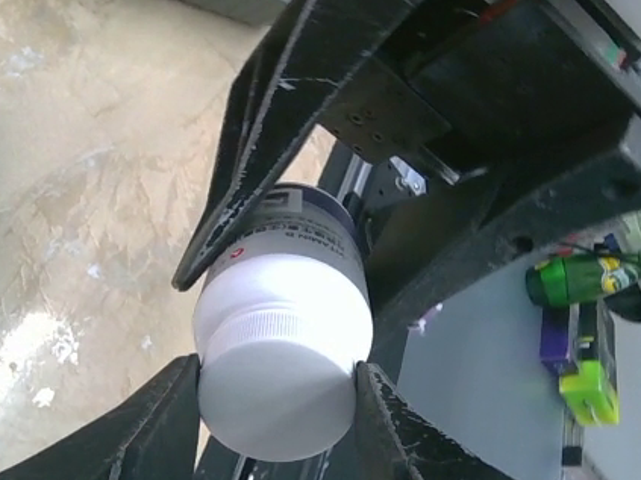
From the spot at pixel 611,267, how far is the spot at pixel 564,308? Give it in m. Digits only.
0.098
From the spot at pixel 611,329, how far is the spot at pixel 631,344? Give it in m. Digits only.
1.389
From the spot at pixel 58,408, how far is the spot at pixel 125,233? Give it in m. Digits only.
0.112
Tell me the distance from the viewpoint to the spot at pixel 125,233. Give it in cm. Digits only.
36.4
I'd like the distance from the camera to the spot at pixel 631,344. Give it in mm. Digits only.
2121
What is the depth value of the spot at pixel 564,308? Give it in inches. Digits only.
33.4
